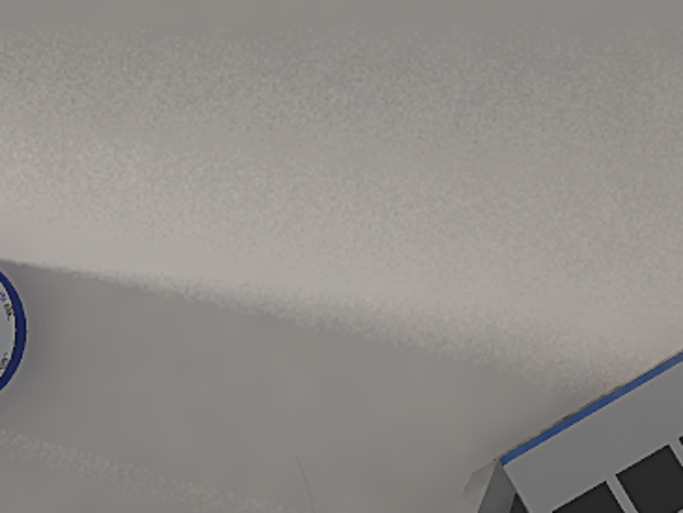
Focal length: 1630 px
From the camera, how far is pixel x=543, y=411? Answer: Approx. 44.8 centimeters
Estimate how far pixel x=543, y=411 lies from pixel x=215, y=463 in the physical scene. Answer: Approx. 9.0 centimeters
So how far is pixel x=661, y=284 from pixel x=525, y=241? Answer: Approx. 3.8 centimeters
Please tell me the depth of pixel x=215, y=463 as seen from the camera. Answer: Approx. 44.8 centimeters
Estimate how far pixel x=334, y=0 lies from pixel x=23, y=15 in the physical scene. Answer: Approx. 8.9 centimeters
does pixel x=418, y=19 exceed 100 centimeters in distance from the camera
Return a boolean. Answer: False
